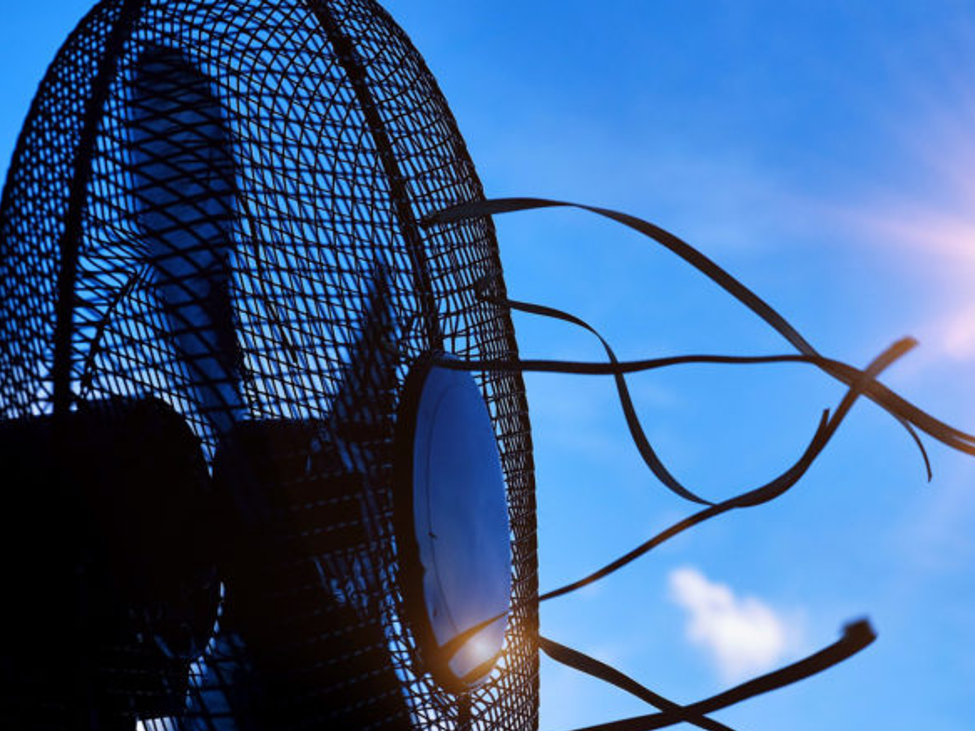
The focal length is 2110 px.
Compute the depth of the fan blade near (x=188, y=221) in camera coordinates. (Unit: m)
0.738m.
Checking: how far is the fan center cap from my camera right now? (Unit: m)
0.798m.
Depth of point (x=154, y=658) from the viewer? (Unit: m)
0.746m.
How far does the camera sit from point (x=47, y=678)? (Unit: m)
0.741m.
